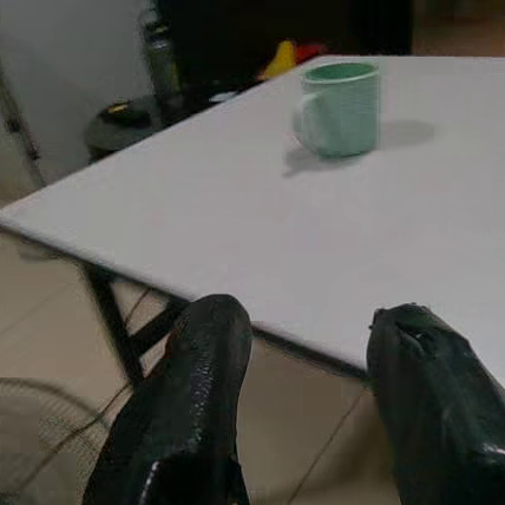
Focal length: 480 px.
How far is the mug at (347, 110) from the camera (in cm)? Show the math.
Actual size ~ 8.5 cm
Opposite edges: (297, 110), (379, 110)
Apparent size = 379 - 297 = 82 px
Depth = focal length * actual size / apparent size = 480 * 8.5 / 82 = 49.8 cm
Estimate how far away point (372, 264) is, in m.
0.337
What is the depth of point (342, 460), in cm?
93.9
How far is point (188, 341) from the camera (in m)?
0.078
